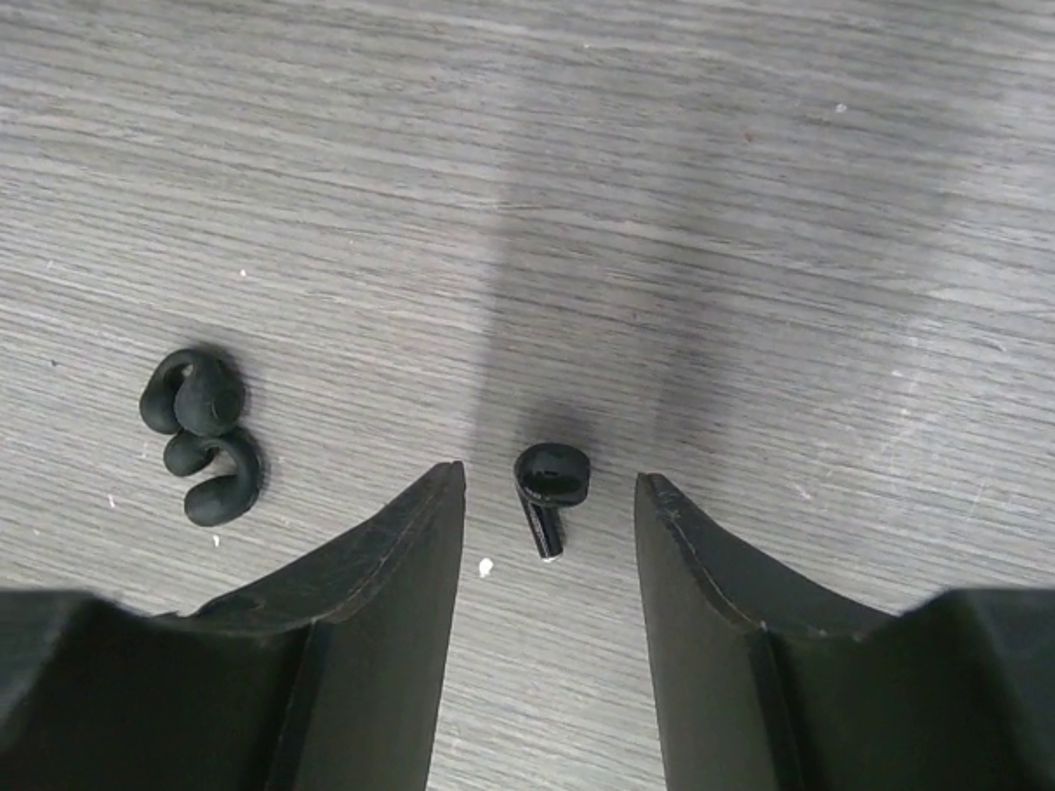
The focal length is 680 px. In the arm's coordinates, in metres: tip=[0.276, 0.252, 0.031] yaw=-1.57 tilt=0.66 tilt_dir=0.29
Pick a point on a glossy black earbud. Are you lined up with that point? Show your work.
Glossy black earbud: pixel (195, 395)
Going straight down, the gripper lands at: (553, 479)
Gap right in the picture ≈ -0.088 m
Gap up in the picture ≈ 0.016 m
Picture right, in the arm's axes = (cos(yaw), sin(yaw)) = (cos(-1.57), sin(-1.57)) = (0.001, -1.000)
Picture up, in the arm's axes = (-sin(yaw), cos(yaw)) = (1.000, 0.001)
Move = gap right · picture right + gap up · picture up = -0.088 · (0.001, -1.000) + 0.016 · (1.000, 0.001) = (0.016, 0.088) m
Goal = tip + move = (0.276, 0.252) + (0.016, 0.088) = (0.292, 0.340) m
Distance to move = √(0.016² + 0.088²) = 0.089 m
Lined up (within 0.02 m)? 0.089 ≥ 0.02, so no
